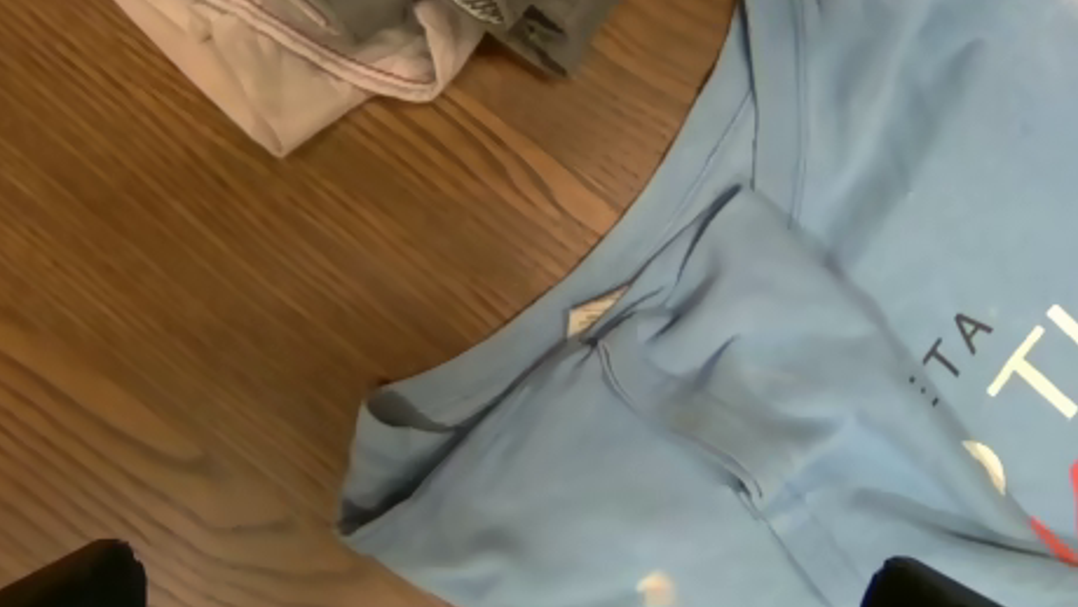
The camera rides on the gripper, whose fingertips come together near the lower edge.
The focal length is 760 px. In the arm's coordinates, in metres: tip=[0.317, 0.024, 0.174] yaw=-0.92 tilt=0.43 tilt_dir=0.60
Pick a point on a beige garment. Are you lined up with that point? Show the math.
Beige garment: at (233, 24)
Spot straight below the gripper: (493, 394)
Offset right in the picture ≈ -0.087 m
Offset up in the picture ≈ 0.122 m
Picture right, in the arm's axes = (cos(yaw), sin(yaw)) = (cos(-0.92), sin(-0.92)) = (0.606, -0.796)
Picture up, in the arm's axes = (-sin(yaw), cos(yaw)) = (0.796, 0.606)
Move = offset right × picture right + offset up × picture up = -0.087 × (0.606, -0.796) + 0.122 × (0.796, 0.606) = (0.044, 0.143) m
New position = tip + move = (0.317, 0.024) + (0.044, 0.143) = (0.361, 0.167) m
Length of the move = √(0.044² + 0.143²) = 0.150 m
Lined up (within 0.02 m)? 0.150 ≥ 0.02, so no
